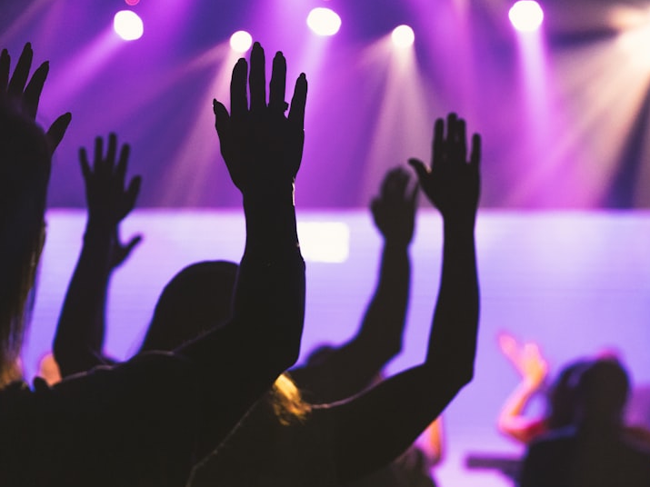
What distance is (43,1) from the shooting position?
15.9 ft

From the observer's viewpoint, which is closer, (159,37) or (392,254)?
(392,254)

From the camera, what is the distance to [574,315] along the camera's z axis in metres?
4.65

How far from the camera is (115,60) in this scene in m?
4.99

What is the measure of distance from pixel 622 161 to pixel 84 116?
3.37m

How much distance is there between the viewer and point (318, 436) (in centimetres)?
117

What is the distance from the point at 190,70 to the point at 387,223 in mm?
3489

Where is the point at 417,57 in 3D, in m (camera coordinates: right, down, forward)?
(0.58, -1.15, 4.78)

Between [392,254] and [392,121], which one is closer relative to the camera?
[392,254]

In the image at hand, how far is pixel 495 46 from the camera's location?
4.71 m

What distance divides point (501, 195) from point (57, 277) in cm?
283

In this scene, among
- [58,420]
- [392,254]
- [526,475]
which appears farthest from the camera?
[526,475]

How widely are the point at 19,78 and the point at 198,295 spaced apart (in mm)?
423

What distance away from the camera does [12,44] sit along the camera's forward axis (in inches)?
193

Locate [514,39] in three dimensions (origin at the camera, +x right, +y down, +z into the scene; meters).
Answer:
(1.15, -1.24, 4.68)

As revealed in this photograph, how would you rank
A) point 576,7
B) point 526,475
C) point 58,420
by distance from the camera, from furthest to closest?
point 576,7, point 526,475, point 58,420

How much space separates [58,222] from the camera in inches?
197

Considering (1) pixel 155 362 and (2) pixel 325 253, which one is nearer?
(1) pixel 155 362

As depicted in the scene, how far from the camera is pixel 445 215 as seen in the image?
1330 millimetres

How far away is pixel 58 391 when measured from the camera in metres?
0.73

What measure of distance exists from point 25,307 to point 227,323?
21 cm

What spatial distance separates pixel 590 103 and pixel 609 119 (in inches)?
6.2

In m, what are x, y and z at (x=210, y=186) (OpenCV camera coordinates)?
(-0.73, -0.36, 4.90)
